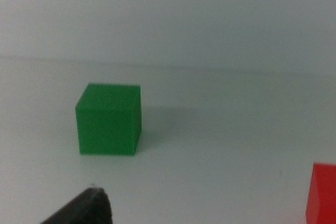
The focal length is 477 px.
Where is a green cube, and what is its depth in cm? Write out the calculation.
Position in the image: (109, 121)
Endpoints: (108, 83), (108, 154)
Apparent span = 154 - 83 = 71 px
Actual span ≈ 6.9 cm
Distance from the camera = focal length * actual span / apparent span = 477 * 6.9 / 71 = 46.4 cm
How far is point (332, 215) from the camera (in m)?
0.33
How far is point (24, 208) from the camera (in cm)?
37.1
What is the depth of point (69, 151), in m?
0.44
